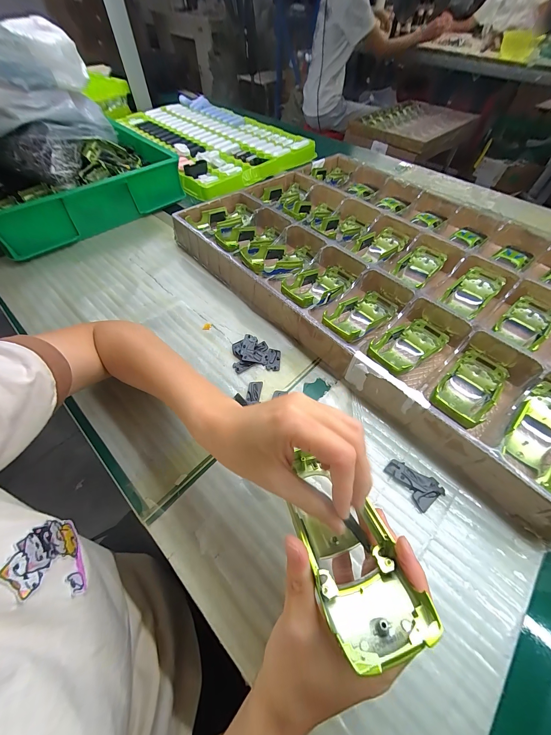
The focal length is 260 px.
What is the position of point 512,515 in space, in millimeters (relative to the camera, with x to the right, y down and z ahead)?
(220, 138, 245)

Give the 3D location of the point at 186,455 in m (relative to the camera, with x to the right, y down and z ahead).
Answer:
(-0.096, 0.095, 0.284)

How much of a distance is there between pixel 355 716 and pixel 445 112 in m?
2.32

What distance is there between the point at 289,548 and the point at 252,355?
0.24 m

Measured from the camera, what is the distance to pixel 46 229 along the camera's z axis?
1.496 ft

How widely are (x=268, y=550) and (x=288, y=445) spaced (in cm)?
14.1

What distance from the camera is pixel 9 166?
0.50 metres

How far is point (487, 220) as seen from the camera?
0.50 m

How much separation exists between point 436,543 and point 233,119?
118.2 centimetres

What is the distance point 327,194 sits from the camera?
1.775 ft

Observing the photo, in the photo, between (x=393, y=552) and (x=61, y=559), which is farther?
(x=61, y=559)

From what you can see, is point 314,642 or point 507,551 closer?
point 314,642

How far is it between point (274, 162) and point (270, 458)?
789mm

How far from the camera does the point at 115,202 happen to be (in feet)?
1.66

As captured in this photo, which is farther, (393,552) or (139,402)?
(139,402)

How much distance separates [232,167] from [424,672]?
0.92m

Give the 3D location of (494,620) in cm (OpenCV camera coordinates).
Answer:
(17.7, 20.4, 21.2)

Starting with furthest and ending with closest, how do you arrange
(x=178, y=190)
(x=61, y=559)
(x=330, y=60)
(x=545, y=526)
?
(x=330, y=60), (x=178, y=190), (x=545, y=526), (x=61, y=559)

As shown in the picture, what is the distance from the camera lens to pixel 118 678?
212mm

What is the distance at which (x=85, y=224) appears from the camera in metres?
0.49

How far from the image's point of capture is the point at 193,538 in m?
0.24

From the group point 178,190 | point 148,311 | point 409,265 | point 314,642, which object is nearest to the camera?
point 314,642

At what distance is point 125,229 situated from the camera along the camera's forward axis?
1.750 feet
